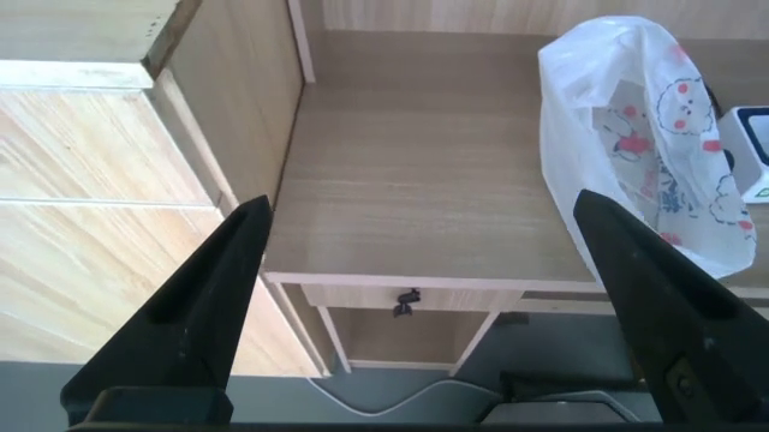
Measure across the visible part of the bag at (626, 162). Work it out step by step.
Actual size ≈ 20.2 cm
Edge pixels: (551, 195), (718, 122)
Apparent size = √((718 − 551)² + (195 − 122)²) = 182 px
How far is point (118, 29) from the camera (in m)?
0.24
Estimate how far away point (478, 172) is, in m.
0.50
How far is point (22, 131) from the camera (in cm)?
27.4
